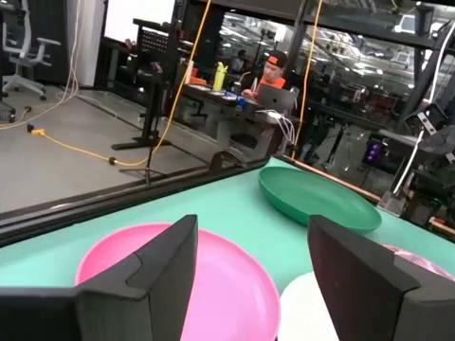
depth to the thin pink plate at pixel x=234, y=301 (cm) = 31
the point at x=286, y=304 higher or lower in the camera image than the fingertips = lower
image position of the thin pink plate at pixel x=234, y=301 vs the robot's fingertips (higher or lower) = lower
